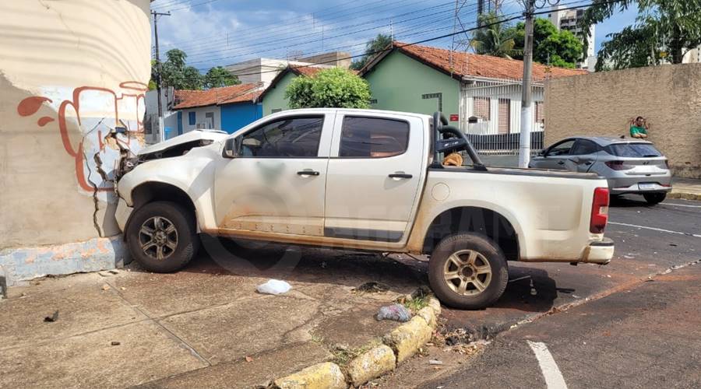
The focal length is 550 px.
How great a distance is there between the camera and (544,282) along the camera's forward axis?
646 centimetres

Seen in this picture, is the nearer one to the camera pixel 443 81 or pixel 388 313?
pixel 388 313

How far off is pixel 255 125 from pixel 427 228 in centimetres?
210

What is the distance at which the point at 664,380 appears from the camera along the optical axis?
3.88 meters

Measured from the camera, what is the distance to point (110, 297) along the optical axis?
5.34m

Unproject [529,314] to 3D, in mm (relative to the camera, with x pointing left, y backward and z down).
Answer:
(-1720, -5320, 1158)

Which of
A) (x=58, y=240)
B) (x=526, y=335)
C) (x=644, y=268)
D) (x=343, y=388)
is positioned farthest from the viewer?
(x=644, y=268)

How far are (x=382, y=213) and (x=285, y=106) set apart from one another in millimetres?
28816

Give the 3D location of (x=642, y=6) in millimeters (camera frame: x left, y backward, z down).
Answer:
(-9817, -18562, -6314)

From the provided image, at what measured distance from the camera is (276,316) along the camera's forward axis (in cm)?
490

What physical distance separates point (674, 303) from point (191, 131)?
554 cm

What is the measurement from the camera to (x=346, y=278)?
621 centimetres

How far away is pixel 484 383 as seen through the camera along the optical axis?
3.87 meters

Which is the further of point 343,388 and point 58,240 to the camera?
point 58,240

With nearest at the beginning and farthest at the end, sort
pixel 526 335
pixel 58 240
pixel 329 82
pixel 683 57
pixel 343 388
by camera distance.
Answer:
pixel 343 388 → pixel 526 335 → pixel 58 240 → pixel 683 57 → pixel 329 82

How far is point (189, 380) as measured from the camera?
3658 mm

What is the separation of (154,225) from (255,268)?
1233mm

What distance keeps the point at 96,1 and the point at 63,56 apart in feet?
2.41

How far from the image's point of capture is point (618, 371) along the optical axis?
4.04m

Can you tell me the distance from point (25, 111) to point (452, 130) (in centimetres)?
453

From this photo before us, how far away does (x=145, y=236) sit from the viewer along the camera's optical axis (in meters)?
6.11

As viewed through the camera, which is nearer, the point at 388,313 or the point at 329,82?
the point at 388,313

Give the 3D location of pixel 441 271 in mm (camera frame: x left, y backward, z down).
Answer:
(-879, -5359, 751)
